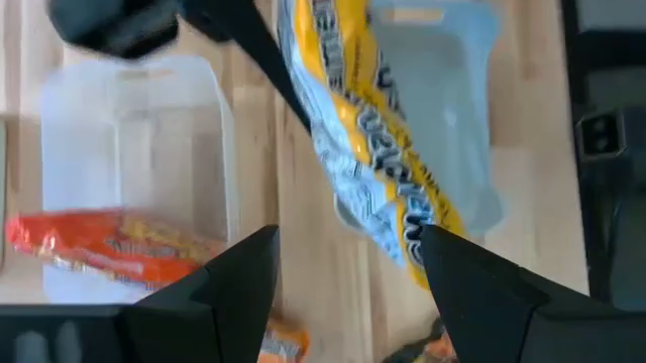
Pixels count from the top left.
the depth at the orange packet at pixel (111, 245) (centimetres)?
It's 22.4 cm away.

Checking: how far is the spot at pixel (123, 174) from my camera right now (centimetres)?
Around 33.2 cm.

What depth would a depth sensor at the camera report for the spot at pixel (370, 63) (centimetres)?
The depth is 10.3 cm.

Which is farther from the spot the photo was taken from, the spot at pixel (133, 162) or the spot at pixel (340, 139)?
The spot at pixel (133, 162), I'd say.

